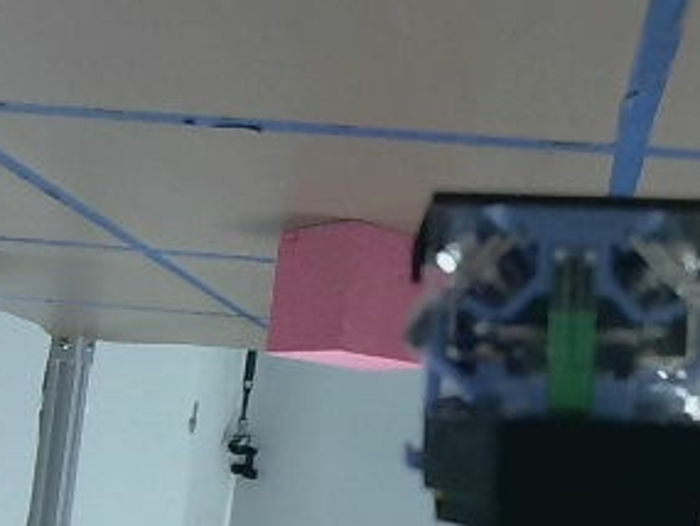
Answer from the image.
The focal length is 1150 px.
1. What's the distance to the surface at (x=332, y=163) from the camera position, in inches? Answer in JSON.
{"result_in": 16.4}
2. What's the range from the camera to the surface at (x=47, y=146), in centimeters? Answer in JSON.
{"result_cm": 43.3}
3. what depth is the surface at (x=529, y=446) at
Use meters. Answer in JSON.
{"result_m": 0.124}
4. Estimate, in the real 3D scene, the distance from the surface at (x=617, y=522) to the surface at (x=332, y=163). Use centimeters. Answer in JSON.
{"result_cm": 30.0}
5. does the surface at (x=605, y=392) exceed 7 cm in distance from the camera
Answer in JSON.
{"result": true}
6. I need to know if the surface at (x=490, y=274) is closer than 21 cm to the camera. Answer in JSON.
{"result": true}
